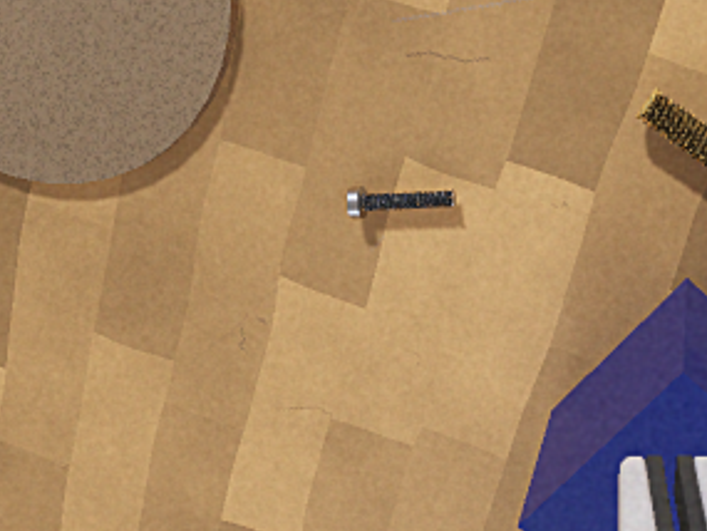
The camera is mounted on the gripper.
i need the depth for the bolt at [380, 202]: In this image, the depth of the bolt at [380, 202] is roughly 230 mm.
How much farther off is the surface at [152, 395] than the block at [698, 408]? Relative to the block at [698, 408], the surface at [152, 395] is further back by 98 mm.
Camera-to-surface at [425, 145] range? The depth of the surface at [425, 145] is 228 mm.
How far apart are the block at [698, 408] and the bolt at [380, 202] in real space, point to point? The vector from the block at [698, 408] to the bolt at [380, 202] has a length of 87 mm.
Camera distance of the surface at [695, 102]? The depth of the surface at [695, 102] is 205 mm.
